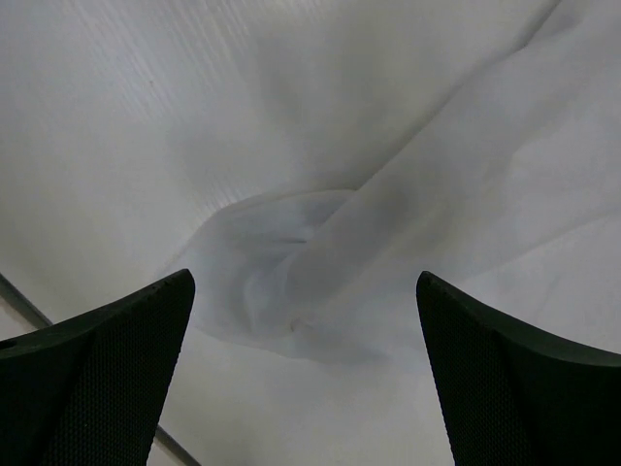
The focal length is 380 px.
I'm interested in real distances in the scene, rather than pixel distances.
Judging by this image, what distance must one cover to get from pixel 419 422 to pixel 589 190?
0.745 ft

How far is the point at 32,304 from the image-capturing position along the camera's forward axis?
0.262 meters

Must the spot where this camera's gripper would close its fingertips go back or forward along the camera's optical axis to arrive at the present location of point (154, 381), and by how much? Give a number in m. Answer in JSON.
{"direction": "back", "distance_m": 0.035}

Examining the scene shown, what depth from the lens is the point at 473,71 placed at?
0.193m

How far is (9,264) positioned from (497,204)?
1.028 ft

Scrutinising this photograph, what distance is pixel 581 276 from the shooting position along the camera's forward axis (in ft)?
0.836

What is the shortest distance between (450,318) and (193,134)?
164 millimetres

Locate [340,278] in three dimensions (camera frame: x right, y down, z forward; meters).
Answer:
(0.014, 0.032, 0.253)

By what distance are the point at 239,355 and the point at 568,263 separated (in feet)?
0.785

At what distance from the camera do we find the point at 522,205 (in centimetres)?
23.0

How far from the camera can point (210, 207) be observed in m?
0.228

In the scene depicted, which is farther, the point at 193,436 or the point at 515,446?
the point at 193,436

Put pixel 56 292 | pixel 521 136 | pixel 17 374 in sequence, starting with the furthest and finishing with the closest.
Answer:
pixel 56 292
pixel 521 136
pixel 17 374

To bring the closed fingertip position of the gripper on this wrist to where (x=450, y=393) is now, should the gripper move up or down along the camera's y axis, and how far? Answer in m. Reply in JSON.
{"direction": "down", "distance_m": 0.029}

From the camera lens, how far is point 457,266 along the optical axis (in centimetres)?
25.0

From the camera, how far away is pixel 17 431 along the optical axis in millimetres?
65

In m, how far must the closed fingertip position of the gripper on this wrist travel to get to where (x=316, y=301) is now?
0.116

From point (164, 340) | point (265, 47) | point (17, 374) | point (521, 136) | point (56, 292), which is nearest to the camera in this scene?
point (17, 374)

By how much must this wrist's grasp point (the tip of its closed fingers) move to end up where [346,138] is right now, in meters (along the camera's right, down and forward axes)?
(0.021, -0.069, 0.060)

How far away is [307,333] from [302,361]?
30 millimetres

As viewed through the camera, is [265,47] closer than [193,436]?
Yes

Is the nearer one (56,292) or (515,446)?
(515,446)

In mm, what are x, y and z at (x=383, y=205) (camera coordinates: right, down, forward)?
(39, -15, 228)

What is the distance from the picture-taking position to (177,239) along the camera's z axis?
238mm

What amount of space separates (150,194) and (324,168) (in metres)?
0.104

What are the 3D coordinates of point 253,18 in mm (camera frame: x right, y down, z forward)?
(-32, -102, 182)

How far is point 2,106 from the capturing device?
0.656 ft
